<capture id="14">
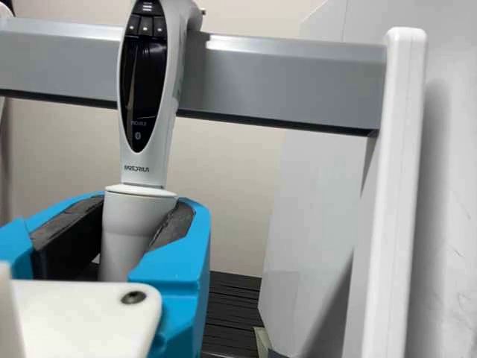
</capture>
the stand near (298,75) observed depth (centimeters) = 19
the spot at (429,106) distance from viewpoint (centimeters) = 20
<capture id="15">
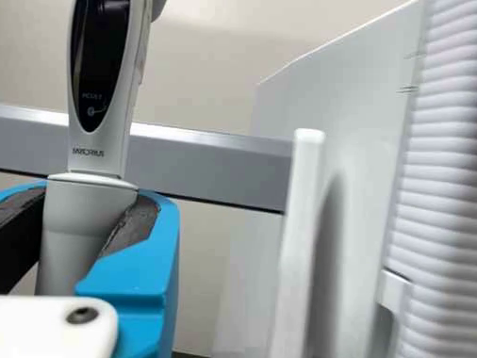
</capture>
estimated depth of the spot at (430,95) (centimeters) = 22
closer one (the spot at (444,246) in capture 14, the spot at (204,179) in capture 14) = spot at (444,246) in capture 14
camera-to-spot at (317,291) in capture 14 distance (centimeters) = 31
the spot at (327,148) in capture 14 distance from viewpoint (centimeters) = 32
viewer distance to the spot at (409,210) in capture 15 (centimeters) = 22
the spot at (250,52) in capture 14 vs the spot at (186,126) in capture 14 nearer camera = spot at (250,52) in capture 14
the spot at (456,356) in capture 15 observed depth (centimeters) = 21
